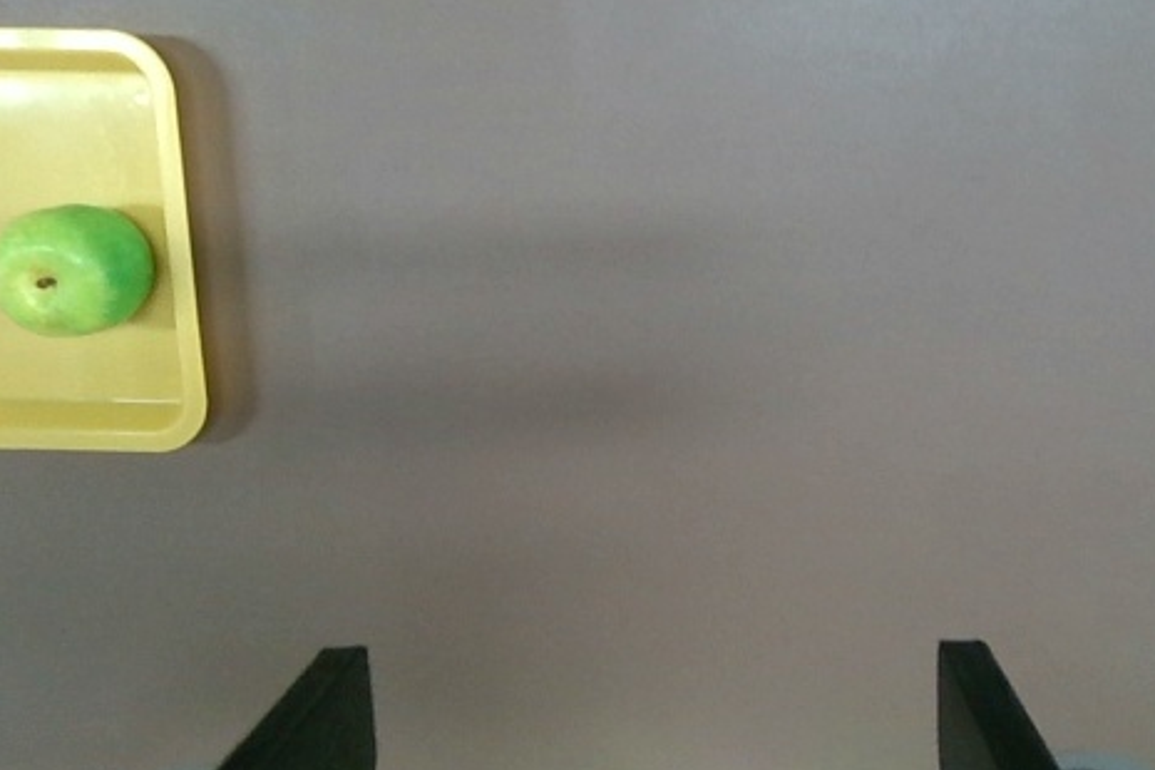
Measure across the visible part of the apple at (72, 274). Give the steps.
Physical size ≈ 7.5 cm
Endpoints: (59, 206), (84, 332)
Size in pixels = √((84 - 59)² + (332 - 206)²) = 128 px
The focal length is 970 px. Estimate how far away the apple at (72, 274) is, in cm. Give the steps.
Depth = focal length × physical size / size in pixels = 970 × 7.5 / 128 = 56.8 cm
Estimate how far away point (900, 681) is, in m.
0.670
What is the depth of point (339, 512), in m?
0.653
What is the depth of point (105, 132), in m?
0.596
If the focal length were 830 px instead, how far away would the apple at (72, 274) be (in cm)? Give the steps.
Depth = focal length × physical size / size in pixels = 830 × 7.5 / 128 = 48.6 cm
